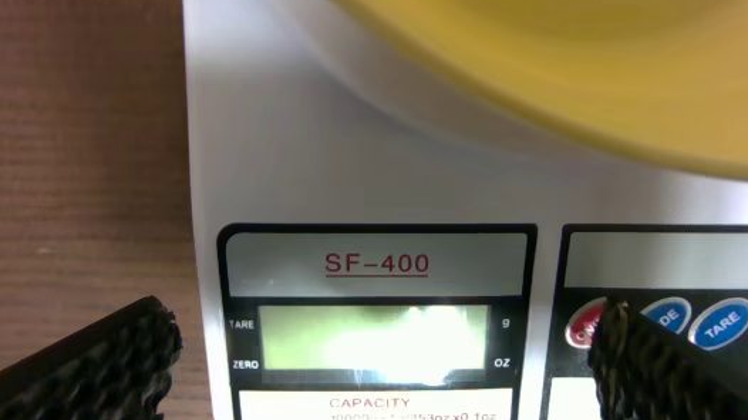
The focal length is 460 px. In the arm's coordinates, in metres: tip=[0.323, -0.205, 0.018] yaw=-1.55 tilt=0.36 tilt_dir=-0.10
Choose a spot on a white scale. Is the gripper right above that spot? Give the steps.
White scale: pixel (413, 255)
Spot straight below the gripper: (384, 318)
Error right in the image: about 0.005 m
Error up in the image: about 0.015 m
Image right, in the arm's axes = (cos(yaw), sin(yaw)) = (cos(-1.55), sin(-1.55)) = (0.021, -1.000)
Image up, in the arm's axes = (-sin(yaw), cos(yaw)) = (1.000, 0.021)
Move = error right * image right + error up * image up = 0.005 * (0.021, -1.000) + 0.015 * (1.000, 0.021) = (0.015, -0.005) m
Goal = tip + move = (0.323, -0.205) + (0.015, -0.005) = (0.338, -0.210) m
Distance to move = sqrt(0.015^2 + (-0.005)^2) = 0.016 m
Lined up (within 0.02 m)? 0.016 < 0.02, so yes
